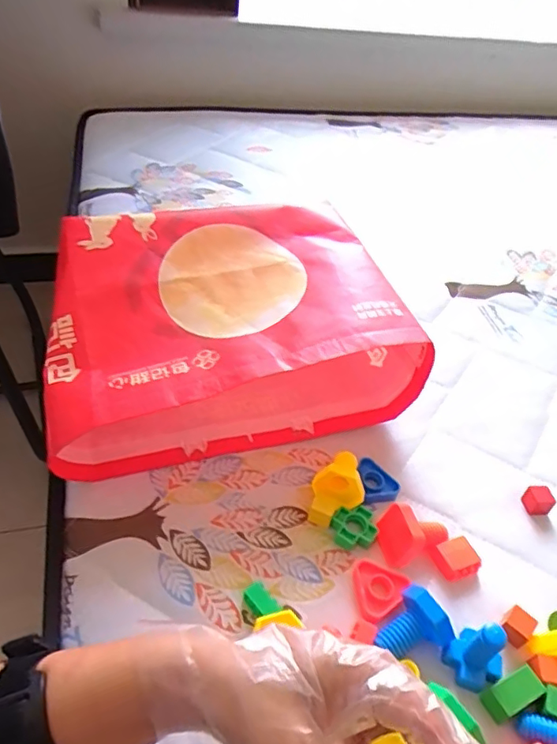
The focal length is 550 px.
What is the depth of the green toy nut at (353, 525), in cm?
48.7
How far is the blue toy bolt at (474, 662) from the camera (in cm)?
40.2
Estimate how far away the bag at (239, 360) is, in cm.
57.0
